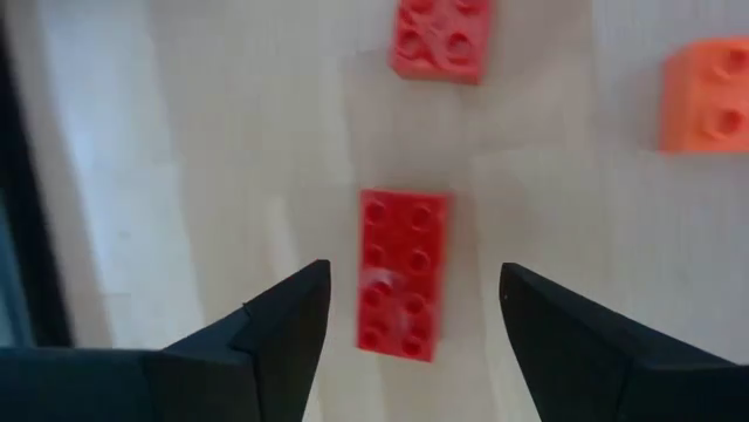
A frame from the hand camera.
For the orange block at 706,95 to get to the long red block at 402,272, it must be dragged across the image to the left.
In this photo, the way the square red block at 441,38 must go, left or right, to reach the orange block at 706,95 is right.
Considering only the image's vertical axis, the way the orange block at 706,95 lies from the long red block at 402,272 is up.
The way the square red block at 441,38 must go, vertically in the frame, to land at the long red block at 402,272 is down.
